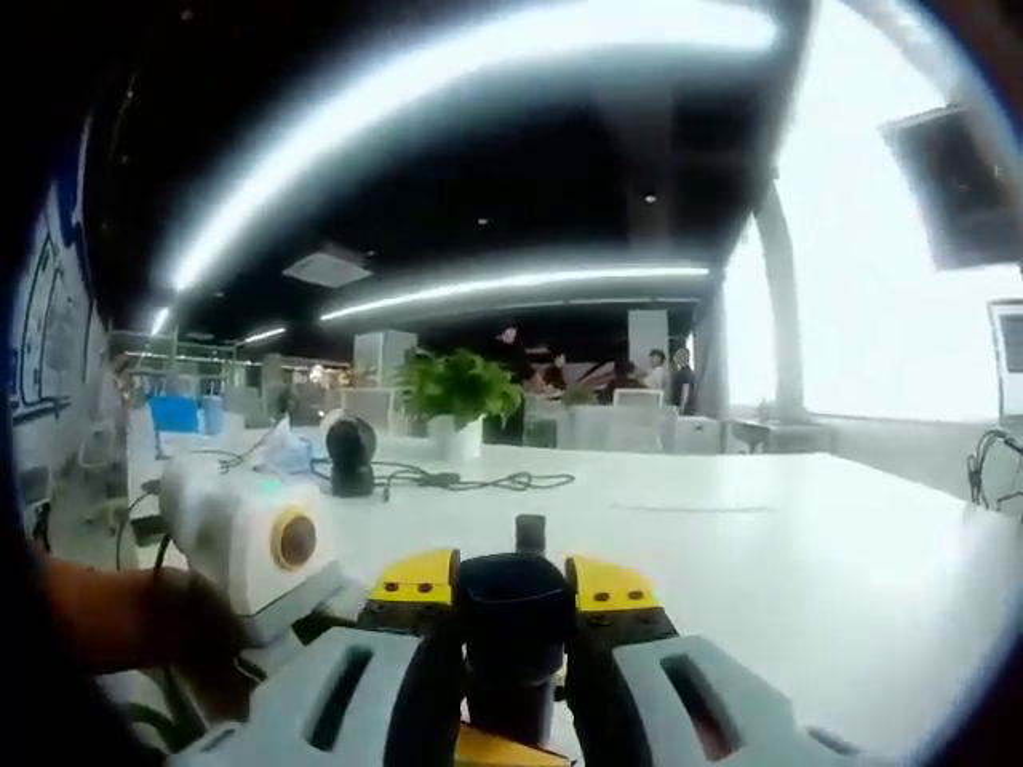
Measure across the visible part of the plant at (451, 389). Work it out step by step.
Actual span ≈ 33.4 cm
Edges: (405, 389), (521, 389)
Span in the image = 521 - 405 = 116 px
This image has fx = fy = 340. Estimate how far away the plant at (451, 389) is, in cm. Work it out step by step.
Depth = focal length · actual span / span in the image = 340 · 33.4 / 116 = 97.9 cm
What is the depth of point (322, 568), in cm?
12.3
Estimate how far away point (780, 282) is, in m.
1.983
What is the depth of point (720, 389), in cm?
400.3
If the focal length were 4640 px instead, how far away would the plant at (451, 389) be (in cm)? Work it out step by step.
Depth = focal length · actual span / span in the image = 4640 · 33.4 / 116 = 1336.0 cm
